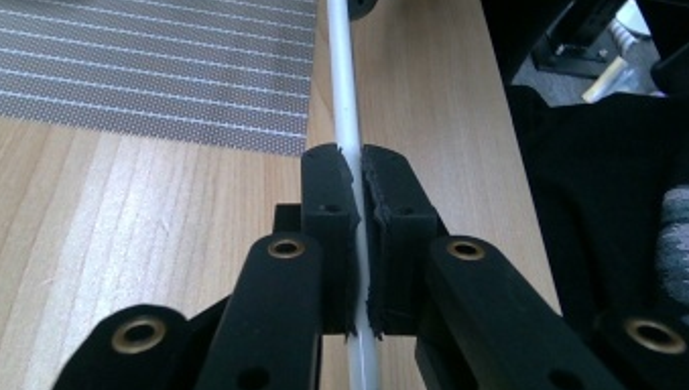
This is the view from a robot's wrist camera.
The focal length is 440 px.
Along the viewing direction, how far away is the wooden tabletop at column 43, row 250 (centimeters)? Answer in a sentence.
The wooden tabletop at column 43, row 250 is at a depth of 16.1cm.
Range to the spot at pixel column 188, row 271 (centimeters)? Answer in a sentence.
The estimated depth of the spot at pixel column 188, row 271 from the camera is 17.0cm.
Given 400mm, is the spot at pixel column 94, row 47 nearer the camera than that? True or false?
True
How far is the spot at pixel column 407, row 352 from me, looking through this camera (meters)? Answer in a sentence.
Along the camera's viewing axis, the spot at pixel column 407, row 352 is 0.176m out.
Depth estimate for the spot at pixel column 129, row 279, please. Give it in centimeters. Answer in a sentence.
Seen from the camera, the spot at pixel column 129, row 279 lies at a depth of 16.3cm.
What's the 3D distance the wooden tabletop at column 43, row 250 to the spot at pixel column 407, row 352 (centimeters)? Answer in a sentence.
The straight-line distance between the wooden tabletop at column 43, row 250 and the spot at pixel column 407, row 352 is 14.6cm.
